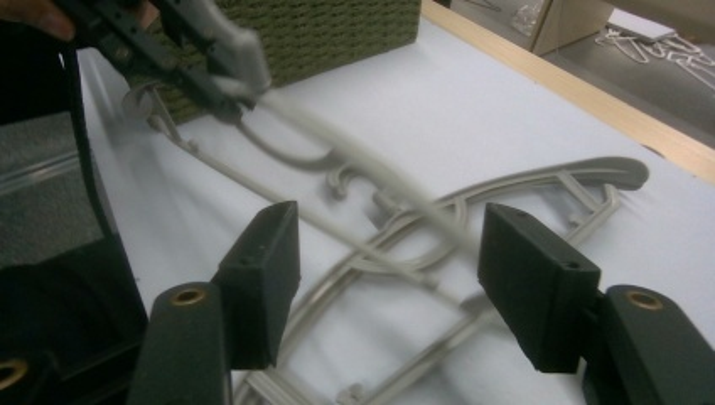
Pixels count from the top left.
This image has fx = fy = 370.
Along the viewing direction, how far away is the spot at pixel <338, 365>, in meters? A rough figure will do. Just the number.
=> 0.25
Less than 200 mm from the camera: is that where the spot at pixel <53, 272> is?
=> no
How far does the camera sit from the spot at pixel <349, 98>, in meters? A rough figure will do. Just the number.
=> 0.45
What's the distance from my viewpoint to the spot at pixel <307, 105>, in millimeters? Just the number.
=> 435
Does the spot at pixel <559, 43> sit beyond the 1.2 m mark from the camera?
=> yes
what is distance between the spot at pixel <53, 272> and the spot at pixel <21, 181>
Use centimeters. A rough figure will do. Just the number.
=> 105
